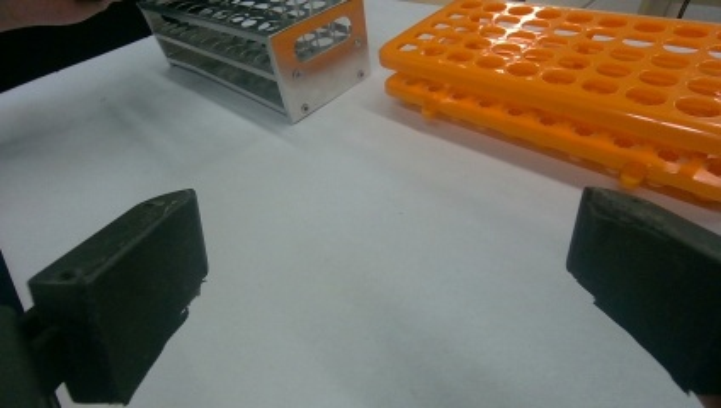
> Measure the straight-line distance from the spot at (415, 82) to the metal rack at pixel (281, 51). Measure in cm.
About 10.6 centimeters, straight-line.
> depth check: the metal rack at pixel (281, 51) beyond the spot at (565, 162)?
Yes.
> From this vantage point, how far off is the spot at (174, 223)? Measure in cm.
Around 7.4 centimeters.
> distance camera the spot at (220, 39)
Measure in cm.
33.1 centimeters.
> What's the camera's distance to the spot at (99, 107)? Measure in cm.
Roughly 39.3 centimeters.
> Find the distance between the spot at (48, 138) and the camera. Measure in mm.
That's 360 millimeters.
